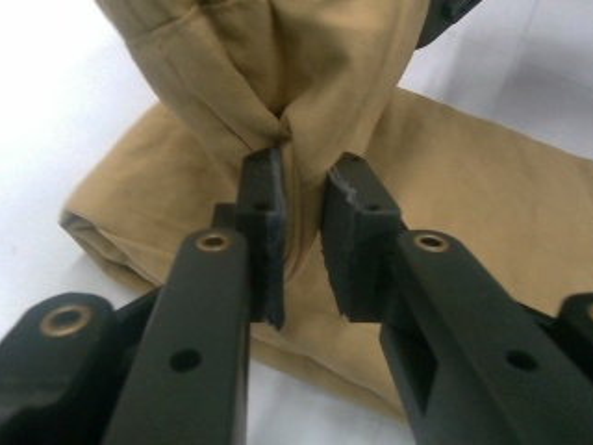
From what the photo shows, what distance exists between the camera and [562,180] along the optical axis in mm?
207

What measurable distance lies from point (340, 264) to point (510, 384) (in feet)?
0.151

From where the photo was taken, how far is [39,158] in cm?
17.5

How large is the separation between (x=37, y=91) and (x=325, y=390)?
195 millimetres

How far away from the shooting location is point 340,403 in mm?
144

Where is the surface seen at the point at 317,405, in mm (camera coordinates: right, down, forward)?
(7, 64, 142)

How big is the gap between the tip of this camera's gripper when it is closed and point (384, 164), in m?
0.094

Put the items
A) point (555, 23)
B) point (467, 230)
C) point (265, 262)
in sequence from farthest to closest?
point (555, 23) > point (467, 230) > point (265, 262)

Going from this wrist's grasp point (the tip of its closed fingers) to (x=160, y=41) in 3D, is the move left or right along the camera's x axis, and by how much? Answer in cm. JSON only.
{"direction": "left", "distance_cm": 2.8}

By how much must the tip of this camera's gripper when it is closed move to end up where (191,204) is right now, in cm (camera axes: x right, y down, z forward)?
(-3.4, -0.1, 2.7)

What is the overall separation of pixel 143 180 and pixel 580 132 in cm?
23.2

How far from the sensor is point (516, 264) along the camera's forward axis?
0.571 feet

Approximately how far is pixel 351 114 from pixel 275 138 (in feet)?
0.065

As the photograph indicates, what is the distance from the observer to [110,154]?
14.4 centimetres

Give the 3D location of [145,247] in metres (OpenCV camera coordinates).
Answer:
(-0.046, 0.008, 0.121)

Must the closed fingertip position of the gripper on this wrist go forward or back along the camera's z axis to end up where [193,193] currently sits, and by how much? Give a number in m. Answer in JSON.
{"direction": "forward", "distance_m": 0.030}

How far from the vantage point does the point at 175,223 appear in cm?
12.9

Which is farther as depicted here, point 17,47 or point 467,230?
point 17,47

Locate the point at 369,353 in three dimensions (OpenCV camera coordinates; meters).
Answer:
(0.023, 0.042, 0.129)

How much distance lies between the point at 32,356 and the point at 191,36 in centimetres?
6.8

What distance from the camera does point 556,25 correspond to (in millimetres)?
278

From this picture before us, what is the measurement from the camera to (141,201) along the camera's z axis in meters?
0.135

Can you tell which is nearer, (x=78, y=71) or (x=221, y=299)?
(x=221, y=299)

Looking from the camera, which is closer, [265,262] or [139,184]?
[265,262]

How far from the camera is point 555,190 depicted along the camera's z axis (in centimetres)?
20.3

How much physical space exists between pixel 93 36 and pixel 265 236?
0.207 m

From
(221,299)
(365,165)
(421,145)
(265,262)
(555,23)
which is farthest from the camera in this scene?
(555,23)
